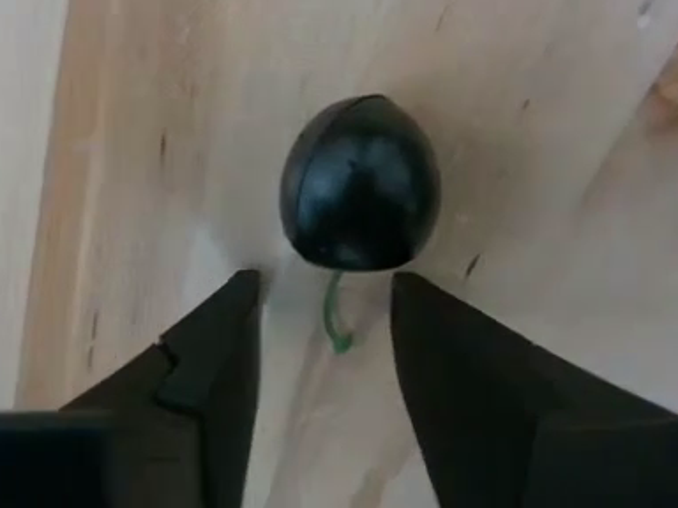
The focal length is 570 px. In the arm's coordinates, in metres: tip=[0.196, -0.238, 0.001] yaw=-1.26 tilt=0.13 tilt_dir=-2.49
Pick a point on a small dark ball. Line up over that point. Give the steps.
Small dark ball: pixel (359, 198)
Where the gripper would land: (321, 263)
Offset right in the picture ≈ 0.002 m
Offset up in the picture ≈ 0.027 m
Picture right, in the arm's axes = (cos(yaw), sin(yaw)) = (cos(-1.26), sin(-1.26)) = (0.306, -0.952)
Picture up, in the arm's axes = (-sin(yaw), cos(yaw)) = (0.952, 0.306)
Move = offset right × picture right + offset up × picture up = 0.002 × (0.306, -0.952) + 0.027 × (0.952, 0.306) = (0.026, 0.006) m
Goal = tip + move = (0.196, -0.238) + (0.026, 0.006) = (0.222, -0.232) m
Distance to move = √(0.026² + 0.006²) = 0.027 m
Lined up before the move (within 0.02 m)? 0.027 ≥ 0.02, so no
